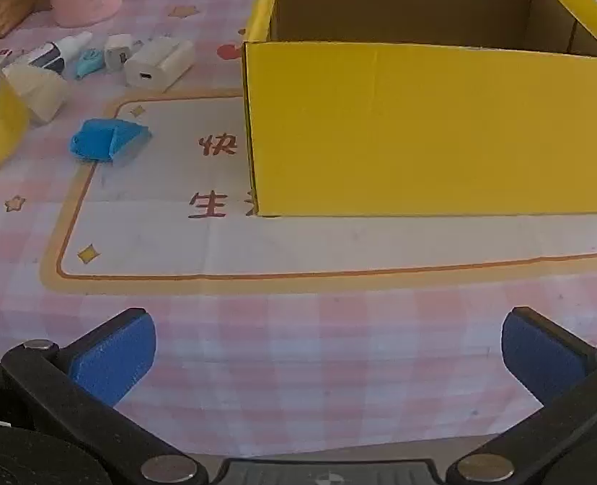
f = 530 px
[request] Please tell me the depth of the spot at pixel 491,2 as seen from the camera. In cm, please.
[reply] 43.1 centimetres.
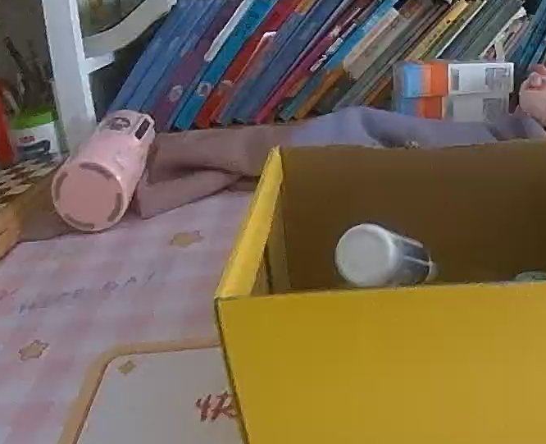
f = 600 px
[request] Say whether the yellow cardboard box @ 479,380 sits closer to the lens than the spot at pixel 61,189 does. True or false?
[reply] True.
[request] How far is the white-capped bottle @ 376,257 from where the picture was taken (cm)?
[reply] 32.4 centimetres.
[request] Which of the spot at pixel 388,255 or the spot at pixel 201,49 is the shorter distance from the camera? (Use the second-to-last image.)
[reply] The spot at pixel 388,255.
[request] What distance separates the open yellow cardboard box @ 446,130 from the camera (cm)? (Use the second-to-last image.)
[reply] 28.9 centimetres.
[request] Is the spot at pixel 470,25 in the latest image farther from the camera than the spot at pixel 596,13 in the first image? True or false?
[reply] True.
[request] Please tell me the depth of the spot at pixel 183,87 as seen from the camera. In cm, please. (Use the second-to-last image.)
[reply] 45.0 centimetres.
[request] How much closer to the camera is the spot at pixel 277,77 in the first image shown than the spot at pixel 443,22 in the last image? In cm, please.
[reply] 49.0 centimetres.
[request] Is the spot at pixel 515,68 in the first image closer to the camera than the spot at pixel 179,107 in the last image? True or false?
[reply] True.
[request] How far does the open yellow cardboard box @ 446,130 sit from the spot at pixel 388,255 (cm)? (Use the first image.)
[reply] 8.1 centimetres.
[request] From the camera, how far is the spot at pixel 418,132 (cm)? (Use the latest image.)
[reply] 71.8 centimetres.
